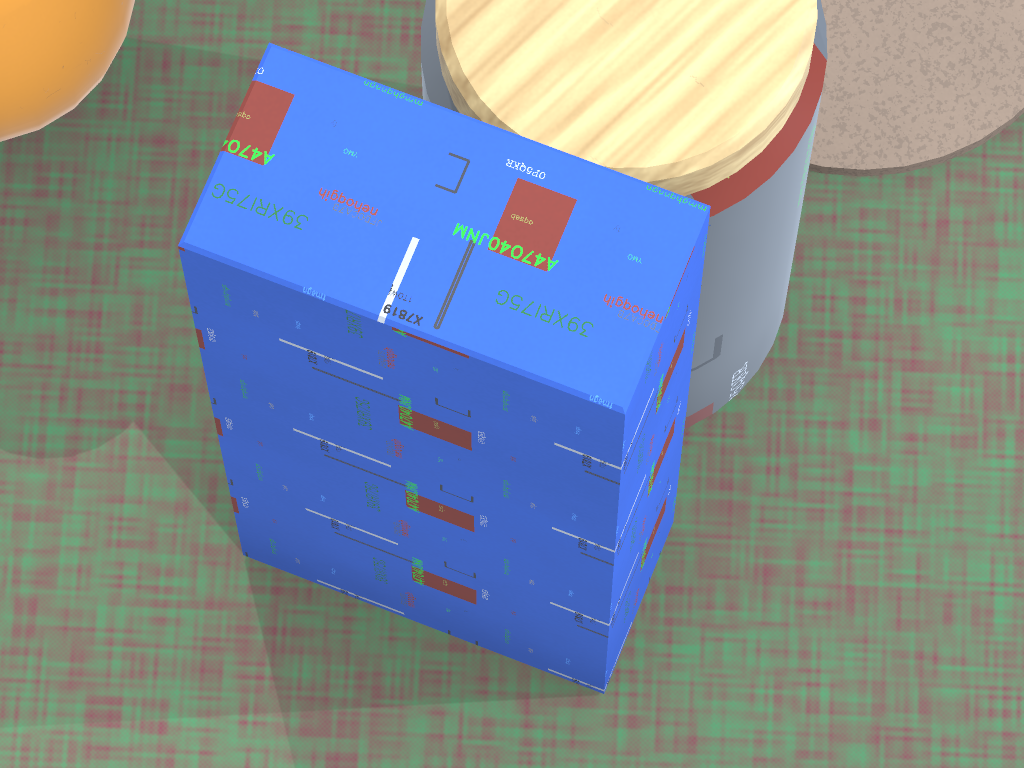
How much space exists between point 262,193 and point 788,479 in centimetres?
21.1

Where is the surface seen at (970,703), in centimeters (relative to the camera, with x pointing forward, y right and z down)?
(90.3, 9.3, 6.5)

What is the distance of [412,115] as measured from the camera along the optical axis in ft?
2.437

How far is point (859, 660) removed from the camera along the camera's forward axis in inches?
35.66

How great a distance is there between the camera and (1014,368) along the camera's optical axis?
36.43 inches

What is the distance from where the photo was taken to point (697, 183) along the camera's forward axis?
2.580 feet

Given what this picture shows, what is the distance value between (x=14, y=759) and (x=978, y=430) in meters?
0.209

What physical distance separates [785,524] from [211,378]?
161 millimetres

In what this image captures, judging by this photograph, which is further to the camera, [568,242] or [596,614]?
[596,614]

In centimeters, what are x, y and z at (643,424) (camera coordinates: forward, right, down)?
(76.6, 2.3, 0.7)

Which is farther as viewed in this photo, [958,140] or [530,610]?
[958,140]

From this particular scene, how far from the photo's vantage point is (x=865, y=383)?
3.032 ft

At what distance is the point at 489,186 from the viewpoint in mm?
739

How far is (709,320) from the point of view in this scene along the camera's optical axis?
0.854 metres

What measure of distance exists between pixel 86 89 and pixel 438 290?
0.663 ft

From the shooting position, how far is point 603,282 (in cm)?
73.3

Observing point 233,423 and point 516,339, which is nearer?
point 516,339
